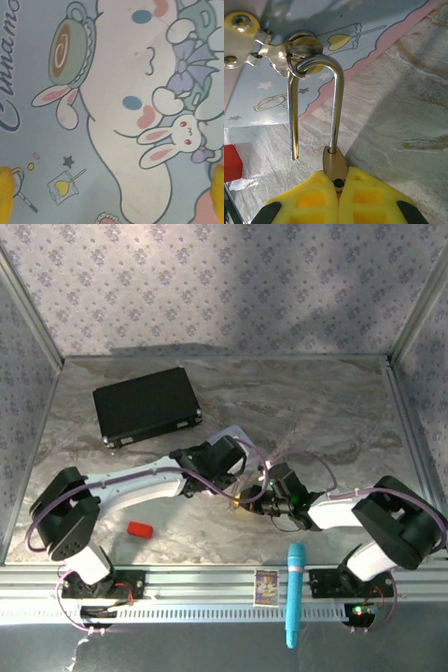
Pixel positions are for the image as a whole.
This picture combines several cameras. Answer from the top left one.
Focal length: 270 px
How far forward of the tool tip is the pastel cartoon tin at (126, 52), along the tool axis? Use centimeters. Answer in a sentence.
Projected onto the approach axis, the distance from the fingertips to the pastel cartoon tin at (126, 52) comes to 3.1 centimeters.

